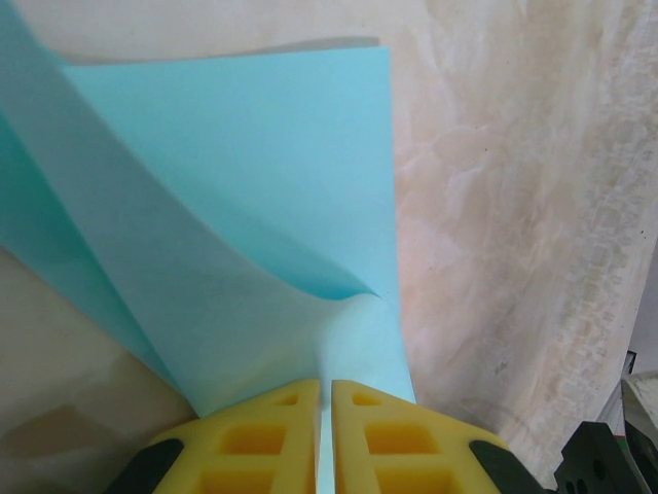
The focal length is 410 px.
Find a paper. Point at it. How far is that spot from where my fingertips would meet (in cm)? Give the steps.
Where the fingertips would meet: at (325, 398), depth ≈ 9.4 cm
Paper: at (222, 185), depth ≈ 6.8 cm
Ahead = object depth - fingertip depth = 6.8 - 9.4 = -2.6 cm
Right of the fingertips ≈ -1.8 cm
Down from the fingertips ≈ -4.5 cm
Total distance = √(ahead² + right² + down²) = √((-2.6)² + (-1.8)² + (-4.5)²) = 5.5 cm
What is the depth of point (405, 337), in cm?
11.9
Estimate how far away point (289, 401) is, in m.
0.080
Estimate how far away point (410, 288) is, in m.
0.115
